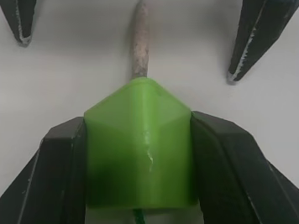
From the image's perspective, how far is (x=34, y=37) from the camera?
11.2 cm

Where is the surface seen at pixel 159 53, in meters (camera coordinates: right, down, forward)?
(0.003, -0.020, 0.113)

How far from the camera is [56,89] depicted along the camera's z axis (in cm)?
10.5

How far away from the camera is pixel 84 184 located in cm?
8.3

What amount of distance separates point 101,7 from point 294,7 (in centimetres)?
6.3

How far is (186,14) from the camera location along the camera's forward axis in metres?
0.120

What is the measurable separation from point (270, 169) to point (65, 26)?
0.082 meters

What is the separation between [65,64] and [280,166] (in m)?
0.074

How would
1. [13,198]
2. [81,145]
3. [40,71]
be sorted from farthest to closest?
[40,71], [81,145], [13,198]

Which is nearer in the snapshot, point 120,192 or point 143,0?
point 120,192

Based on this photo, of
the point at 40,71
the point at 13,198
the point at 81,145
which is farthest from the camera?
the point at 40,71

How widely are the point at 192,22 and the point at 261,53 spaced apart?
0.094 ft

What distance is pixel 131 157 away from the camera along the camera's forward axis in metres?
0.081

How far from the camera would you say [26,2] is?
10.3 centimetres

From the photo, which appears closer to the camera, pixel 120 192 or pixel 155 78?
pixel 120 192

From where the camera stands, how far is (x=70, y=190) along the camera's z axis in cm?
6.6

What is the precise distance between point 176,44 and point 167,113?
3.7 centimetres

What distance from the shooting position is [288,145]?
105mm

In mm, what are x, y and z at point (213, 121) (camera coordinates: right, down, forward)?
(17, 2, 89)

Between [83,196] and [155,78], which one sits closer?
[83,196]

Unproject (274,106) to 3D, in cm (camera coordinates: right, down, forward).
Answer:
(3.9, -0.2, 11.0)

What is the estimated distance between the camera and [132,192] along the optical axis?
7.9 centimetres

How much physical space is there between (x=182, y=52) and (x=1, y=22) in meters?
0.066
